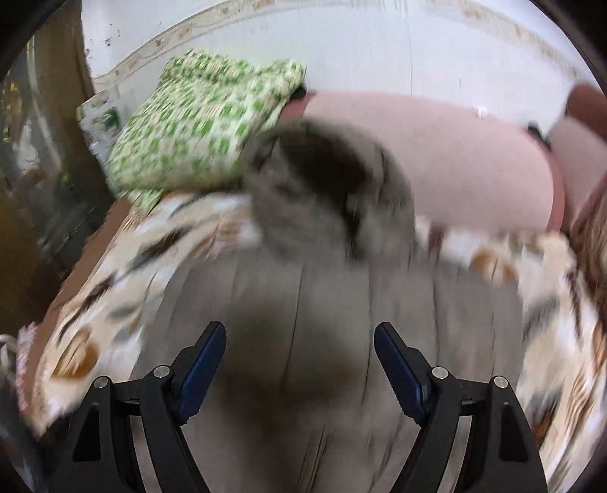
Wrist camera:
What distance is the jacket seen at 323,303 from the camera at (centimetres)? 22.8 centimetres
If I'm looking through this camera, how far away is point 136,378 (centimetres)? 21.7 centimetres
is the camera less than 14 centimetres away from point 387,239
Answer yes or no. no
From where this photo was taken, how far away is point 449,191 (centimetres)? 37.4 centimetres
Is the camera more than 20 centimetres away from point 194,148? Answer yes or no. yes
